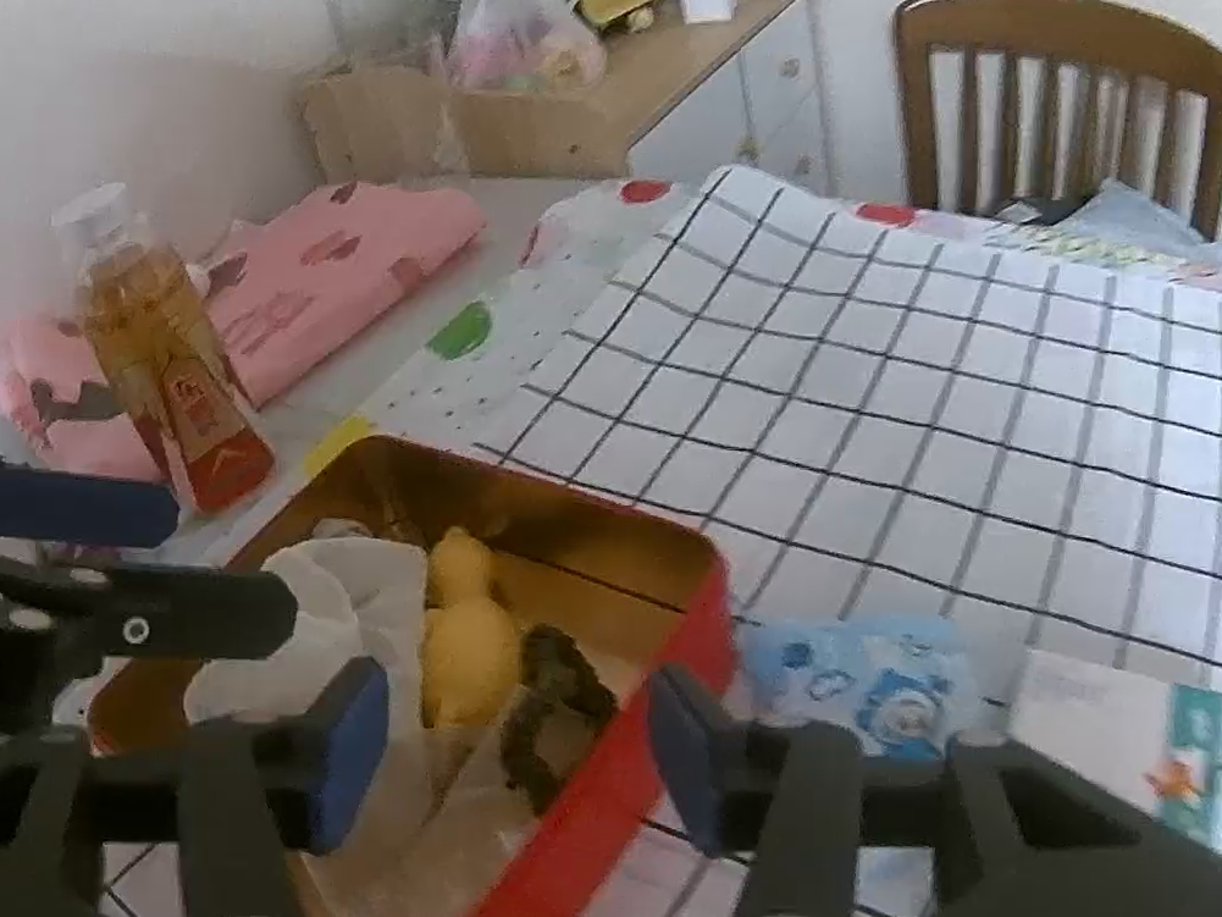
Confirm or deny: the yellow toy is wider than 2 cm.

yes

Tell me which of the bottle and the yellow toy is more distant from the lens.

bottle

